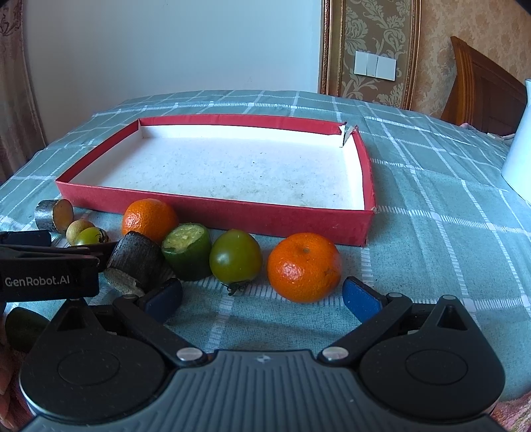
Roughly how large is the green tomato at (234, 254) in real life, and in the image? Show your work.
Actual size ≈ 3.2 cm
Endpoints: (230, 229), (239, 282)
Size in the image = √((239 - 230)² + (282 - 229)²) = 54 px
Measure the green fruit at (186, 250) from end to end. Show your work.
Actual size ≈ 3.8 cm
Endpoints: (186, 223), (186, 280)
Size in the image = 280 - 223 = 57 px
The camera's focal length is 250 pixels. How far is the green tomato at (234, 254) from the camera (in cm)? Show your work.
Distance = focal length · actual size / size in the image = 250 · 3.2 / 54 = 14.8 cm
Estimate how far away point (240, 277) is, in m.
0.14
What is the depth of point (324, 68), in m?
0.70
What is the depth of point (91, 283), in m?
0.09
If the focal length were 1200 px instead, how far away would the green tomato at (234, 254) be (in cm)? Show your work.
Distance = focal length · actual size / size in the image = 1200 · 3.2 / 54 = 71.1 cm
